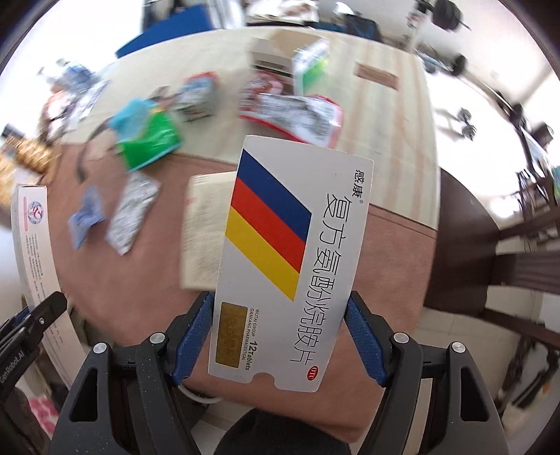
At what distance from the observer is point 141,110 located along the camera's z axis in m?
0.227

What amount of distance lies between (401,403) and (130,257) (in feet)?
0.928

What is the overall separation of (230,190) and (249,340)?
0.151 meters

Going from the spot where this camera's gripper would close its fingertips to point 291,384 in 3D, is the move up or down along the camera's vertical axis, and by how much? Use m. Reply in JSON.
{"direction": "down", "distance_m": 0.048}

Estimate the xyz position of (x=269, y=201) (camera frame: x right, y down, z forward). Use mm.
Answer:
(-4, -17, 101)

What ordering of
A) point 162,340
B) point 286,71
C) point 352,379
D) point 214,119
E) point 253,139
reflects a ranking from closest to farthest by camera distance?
point 162,340
point 253,139
point 352,379
point 286,71
point 214,119

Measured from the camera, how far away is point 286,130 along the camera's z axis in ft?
0.741

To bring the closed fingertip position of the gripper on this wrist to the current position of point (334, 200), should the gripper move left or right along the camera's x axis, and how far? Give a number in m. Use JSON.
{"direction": "right", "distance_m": 0.026}

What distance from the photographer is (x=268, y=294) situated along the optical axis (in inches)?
4.04

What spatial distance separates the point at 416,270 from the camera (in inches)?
7.45

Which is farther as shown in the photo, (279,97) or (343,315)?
(279,97)

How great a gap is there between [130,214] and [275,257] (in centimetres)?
22.9

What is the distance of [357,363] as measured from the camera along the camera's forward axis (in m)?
0.181

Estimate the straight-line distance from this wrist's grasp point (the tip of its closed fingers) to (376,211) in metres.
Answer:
0.138

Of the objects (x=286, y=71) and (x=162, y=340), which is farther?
(x=286, y=71)

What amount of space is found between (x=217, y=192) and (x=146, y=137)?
0.139 m

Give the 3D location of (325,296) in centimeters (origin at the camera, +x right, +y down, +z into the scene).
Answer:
(2.4, 2.9, 10.2)

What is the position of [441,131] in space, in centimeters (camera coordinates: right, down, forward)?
(103.9, -67.8, 95.3)

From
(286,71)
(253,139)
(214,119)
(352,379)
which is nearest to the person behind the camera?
(253,139)

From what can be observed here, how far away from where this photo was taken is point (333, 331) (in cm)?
10.3

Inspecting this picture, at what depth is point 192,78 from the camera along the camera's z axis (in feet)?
0.858

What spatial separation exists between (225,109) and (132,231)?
0.648ft

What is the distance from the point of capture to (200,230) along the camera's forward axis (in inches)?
8.28

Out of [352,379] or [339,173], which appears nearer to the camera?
[339,173]

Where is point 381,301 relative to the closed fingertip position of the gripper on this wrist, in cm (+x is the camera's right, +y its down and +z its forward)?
(10.0, 2.6, 5.9)

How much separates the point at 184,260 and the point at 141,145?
16.5 centimetres

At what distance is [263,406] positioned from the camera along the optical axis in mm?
185
